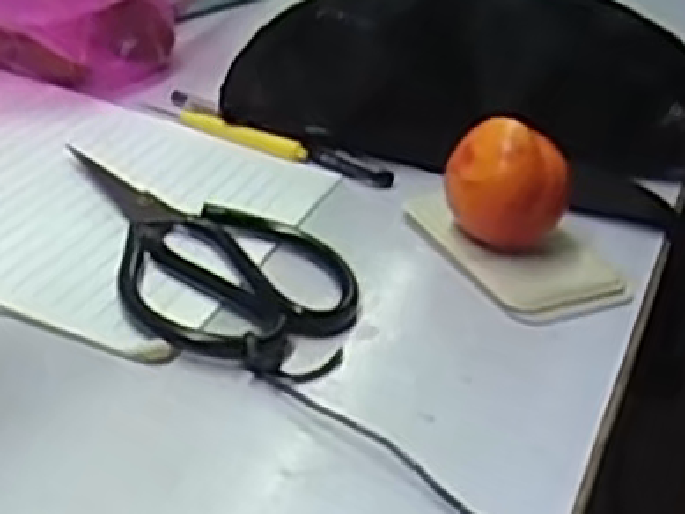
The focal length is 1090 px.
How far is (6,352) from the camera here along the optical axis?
1.381 feet

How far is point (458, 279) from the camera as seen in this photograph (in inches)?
19.51

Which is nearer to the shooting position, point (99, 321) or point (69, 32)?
point (99, 321)

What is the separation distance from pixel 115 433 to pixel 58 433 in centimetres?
2.0

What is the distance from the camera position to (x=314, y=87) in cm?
58.9

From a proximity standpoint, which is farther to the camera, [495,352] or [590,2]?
[590,2]

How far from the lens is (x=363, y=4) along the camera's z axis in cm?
59.1

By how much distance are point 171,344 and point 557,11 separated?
0.30 m

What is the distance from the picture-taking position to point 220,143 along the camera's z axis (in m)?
0.59

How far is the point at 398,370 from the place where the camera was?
1.447ft

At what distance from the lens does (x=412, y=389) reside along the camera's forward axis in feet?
1.42

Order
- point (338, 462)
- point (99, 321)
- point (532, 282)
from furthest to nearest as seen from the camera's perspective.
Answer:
point (532, 282) → point (99, 321) → point (338, 462)

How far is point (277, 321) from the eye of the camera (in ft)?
1.47

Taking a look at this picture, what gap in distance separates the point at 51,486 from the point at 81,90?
30.2 cm

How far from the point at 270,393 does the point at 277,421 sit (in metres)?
0.01

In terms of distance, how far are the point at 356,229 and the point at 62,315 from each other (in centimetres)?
15.0

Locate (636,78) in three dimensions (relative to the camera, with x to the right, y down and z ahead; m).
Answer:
(0.161, -0.098, 0.597)

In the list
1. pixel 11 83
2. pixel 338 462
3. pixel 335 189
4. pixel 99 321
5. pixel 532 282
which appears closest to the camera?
pixel 338 462

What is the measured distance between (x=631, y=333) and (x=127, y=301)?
0.22 metres

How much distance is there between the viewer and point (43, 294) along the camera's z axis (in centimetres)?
44.9

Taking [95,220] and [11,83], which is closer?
[95,220]

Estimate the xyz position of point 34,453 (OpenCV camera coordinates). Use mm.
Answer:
(-108, 69, 381)

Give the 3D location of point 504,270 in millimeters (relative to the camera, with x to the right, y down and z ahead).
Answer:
(74, 6, 501)
